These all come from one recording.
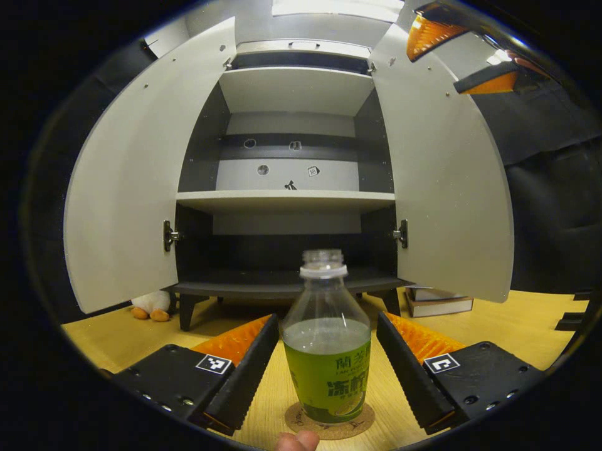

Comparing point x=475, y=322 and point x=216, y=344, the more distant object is point x=475, y=322.
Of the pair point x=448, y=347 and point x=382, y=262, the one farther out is point x=382, y=262.
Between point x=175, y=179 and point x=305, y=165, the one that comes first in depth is point x=175, y=179.
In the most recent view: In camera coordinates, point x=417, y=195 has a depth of 29.9 centimetres.
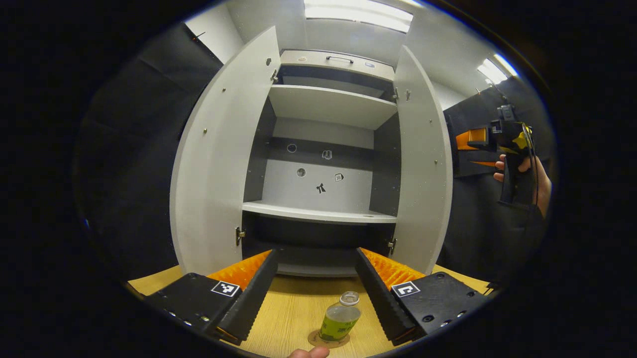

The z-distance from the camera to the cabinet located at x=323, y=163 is 66.9 centimetres.
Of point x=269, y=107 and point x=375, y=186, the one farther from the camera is point x=375, y=186.
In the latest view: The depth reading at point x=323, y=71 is 49.1 centimetres.
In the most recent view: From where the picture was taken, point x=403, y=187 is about 41.3 centimetres away.
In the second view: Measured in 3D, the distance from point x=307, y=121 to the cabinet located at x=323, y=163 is 24.0 centimetres.
